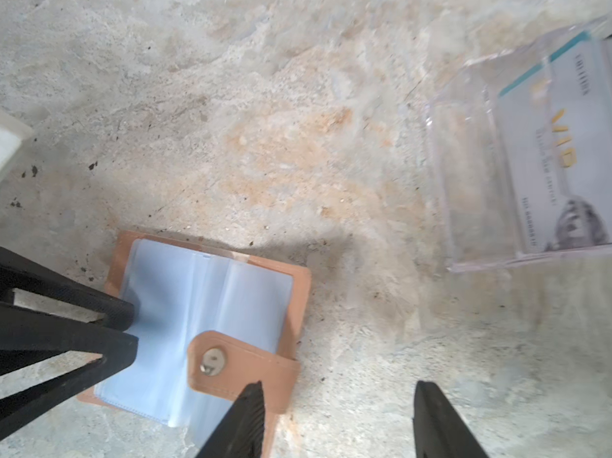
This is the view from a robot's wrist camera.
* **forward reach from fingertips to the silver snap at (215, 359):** 44 mm
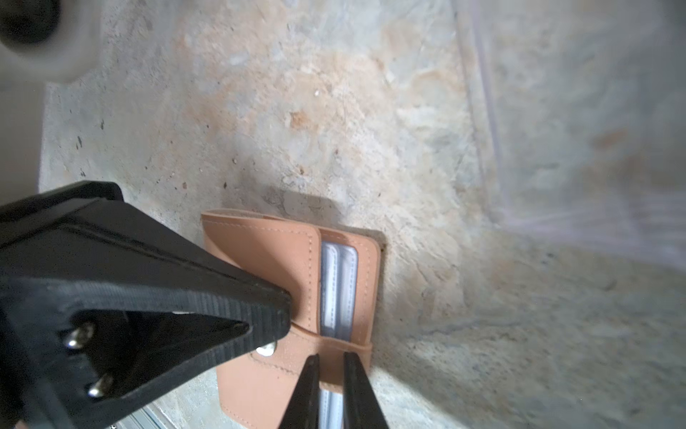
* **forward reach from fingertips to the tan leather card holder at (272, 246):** 26 mm
